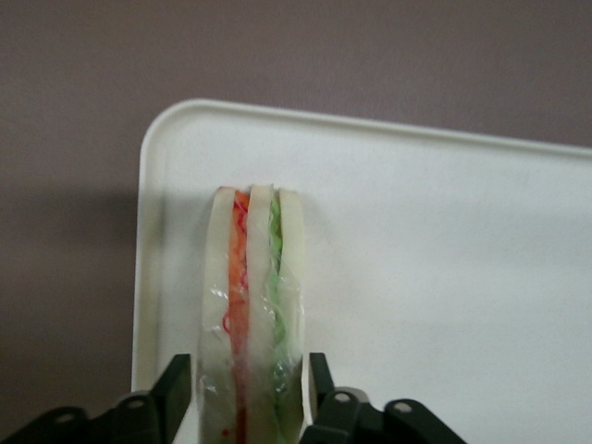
What distance is the spot at (513, 413) from the camera at? Reply in plain English. The estimated depth of the spot at (513, 413) from the camera is 251 millimeters.
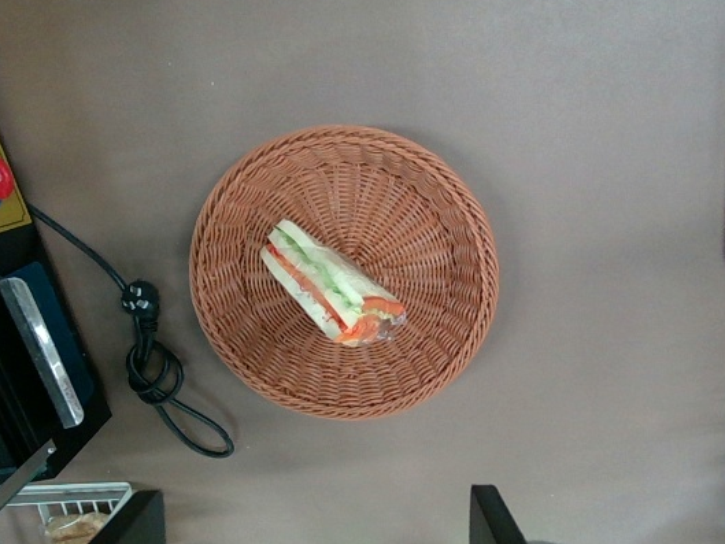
What distance is the spot at (276, 126) from the camera at? Reply in plain English. The estimated depth of the spot at (276, 126) from the camera is 521 millimeters.
